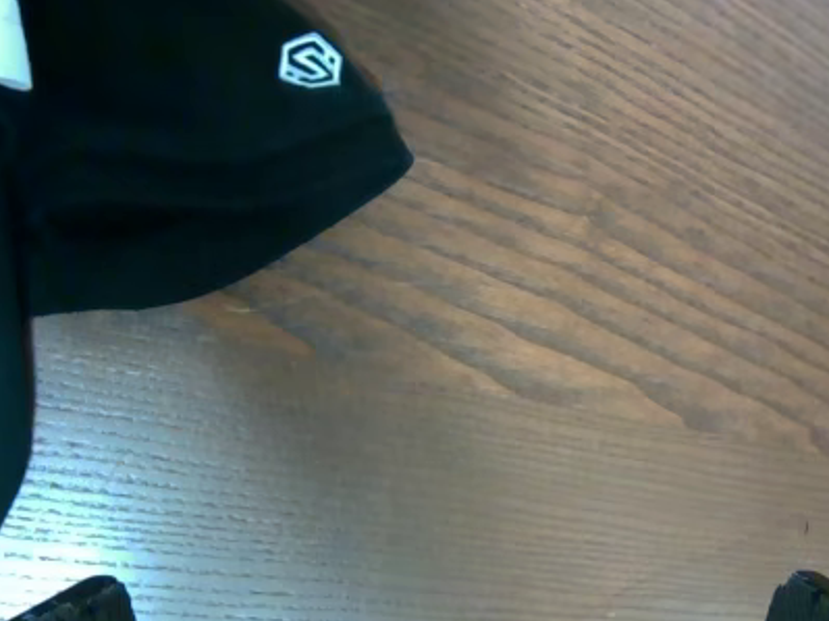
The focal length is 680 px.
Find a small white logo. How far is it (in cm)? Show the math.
Position in the image: (312, 59)
Edges: (281, 60), (341, 60)
Span in pixels = 341 - 281 = 60 px
True span ≈ 1.7 cm
Distance = focal length · true span / span in pixels = 680 · 1.7 / 60 = 19.3 cm
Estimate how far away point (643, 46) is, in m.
0.251
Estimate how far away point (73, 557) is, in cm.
19.3
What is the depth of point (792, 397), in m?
0.309
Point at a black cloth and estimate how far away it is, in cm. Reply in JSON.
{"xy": [104, 192], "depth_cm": 16.8}
